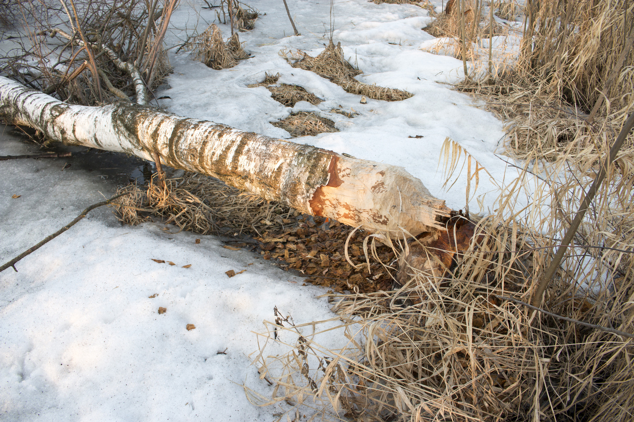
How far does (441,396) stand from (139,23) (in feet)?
16.2

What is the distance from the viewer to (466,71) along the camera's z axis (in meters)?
4.09

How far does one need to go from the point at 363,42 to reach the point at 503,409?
5.73 meters

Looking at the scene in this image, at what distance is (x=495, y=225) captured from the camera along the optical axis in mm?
1414

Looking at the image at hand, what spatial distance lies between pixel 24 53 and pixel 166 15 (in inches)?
76.2

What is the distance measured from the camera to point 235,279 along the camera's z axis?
1952 mm

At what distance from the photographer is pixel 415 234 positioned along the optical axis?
5.92 feet

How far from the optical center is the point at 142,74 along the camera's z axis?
4.02m

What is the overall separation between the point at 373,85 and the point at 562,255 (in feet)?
11.8

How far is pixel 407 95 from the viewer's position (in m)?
4.12

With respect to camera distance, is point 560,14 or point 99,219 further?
point 560,14

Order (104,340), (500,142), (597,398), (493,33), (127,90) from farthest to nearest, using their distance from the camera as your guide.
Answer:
(493,33), (127,90), (500,142), (104,340), (597,398)

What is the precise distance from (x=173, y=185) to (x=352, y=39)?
14.7 ft

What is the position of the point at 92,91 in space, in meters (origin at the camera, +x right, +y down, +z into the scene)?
(-2.29, -1.22, 3.48)

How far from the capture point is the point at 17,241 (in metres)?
2.15

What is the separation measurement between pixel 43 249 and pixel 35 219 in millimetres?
427

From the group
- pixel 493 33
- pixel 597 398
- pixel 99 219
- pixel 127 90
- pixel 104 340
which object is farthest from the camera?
pixel 493 33

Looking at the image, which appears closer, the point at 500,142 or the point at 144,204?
the point at 144,204

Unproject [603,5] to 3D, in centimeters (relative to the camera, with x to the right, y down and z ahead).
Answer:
(256, -184, 305)

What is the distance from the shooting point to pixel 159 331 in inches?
64.9

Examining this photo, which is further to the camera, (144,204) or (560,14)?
(560,14)

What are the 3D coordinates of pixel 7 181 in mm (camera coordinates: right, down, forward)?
(-2407, -230, 2656)

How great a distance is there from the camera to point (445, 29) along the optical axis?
5820mm
